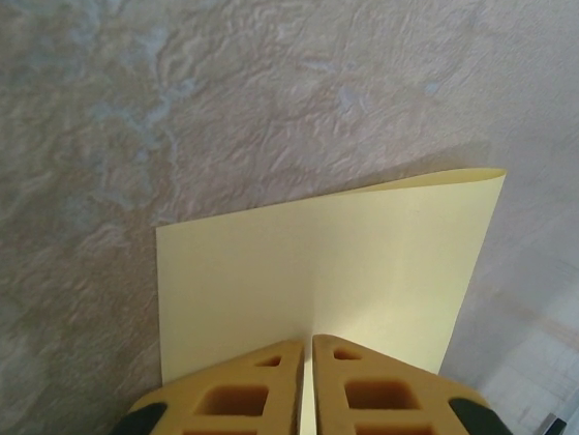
Input: What's the range from the camera to the spot at pixel (163, 429) (cm)?
Output: around 5.9 centimetres
Input: Is the spot at pixel (448, 277) at a shallower depth than the spot at pixel (252, 298)?
Output: nope
Input: Tell me how far into the scene the spot at pixel (384, 262) sits, measured from the camera. (Unit: cm)
Output: around 10.0 centimetres
Input: Camera distance of the spot at pixel (420, 389) (cm)?
Output: around 6.7 centimetres
Input: Is the spot at pixel (190, 285) more in the foreground than the spot at pixel (534, 139)?
Output: yep
